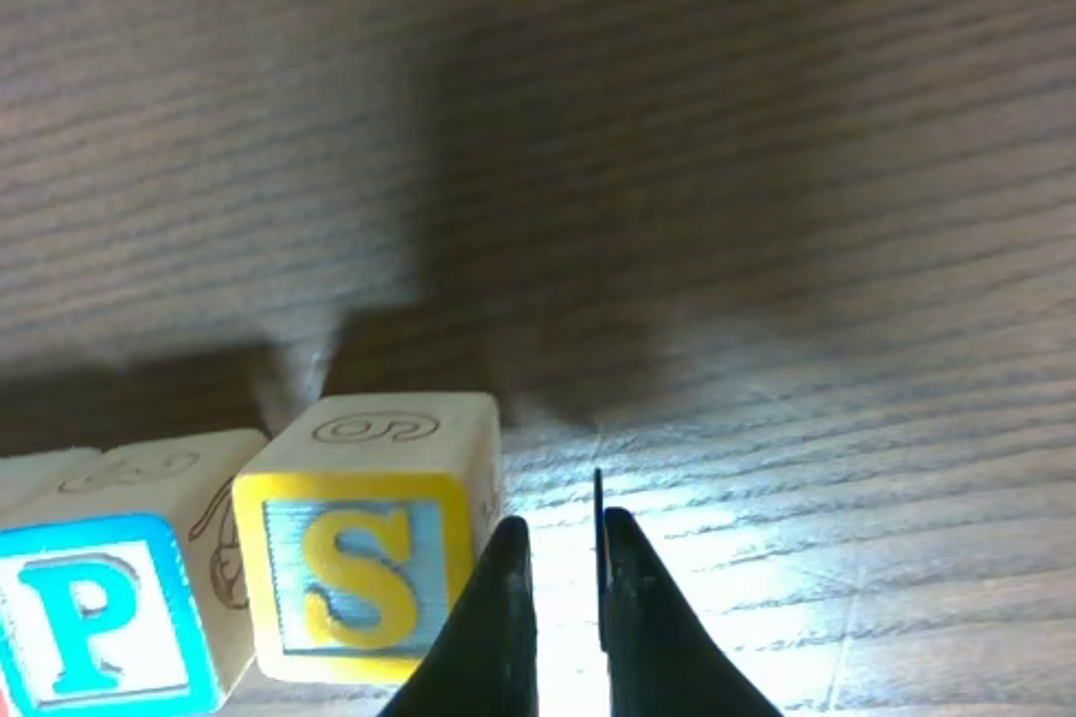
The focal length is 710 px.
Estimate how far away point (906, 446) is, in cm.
11.4
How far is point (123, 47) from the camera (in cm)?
10.7
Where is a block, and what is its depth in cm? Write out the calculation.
Position in the image: (369, 507)
Opposite edges: (241, 543), (484, 535)
Span in the image = √((484 − 241)² + (543 − 535)²) = 243 px
True span ≈ 3.1 cm
Distance = focal length × true span ÷ span in the image = 710 × 3.1 ÷ 243 = 9.1 cm
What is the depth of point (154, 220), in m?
0.112
